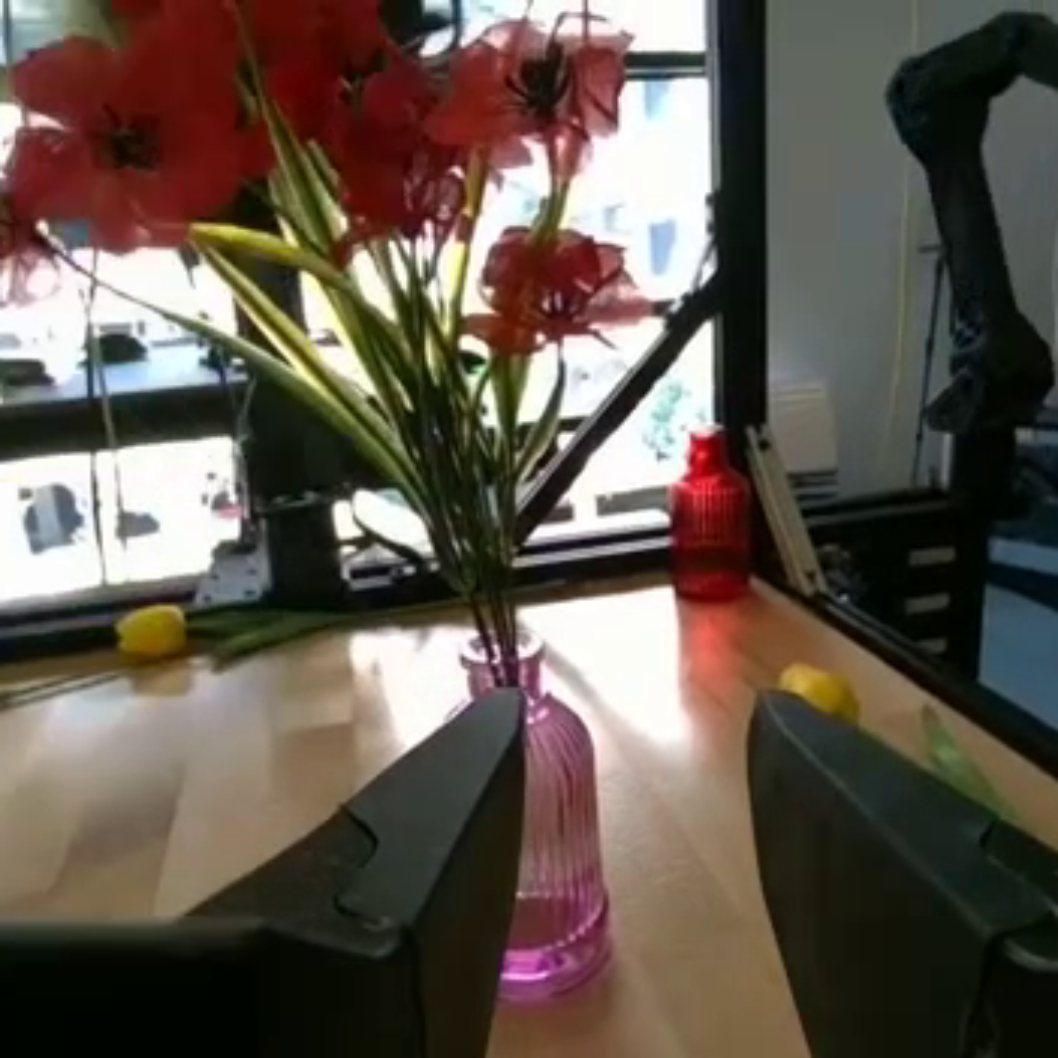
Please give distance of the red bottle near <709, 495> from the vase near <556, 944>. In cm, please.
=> 45.4
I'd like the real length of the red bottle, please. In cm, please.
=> 13.1
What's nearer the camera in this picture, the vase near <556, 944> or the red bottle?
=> vase
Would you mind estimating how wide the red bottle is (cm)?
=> 6.0
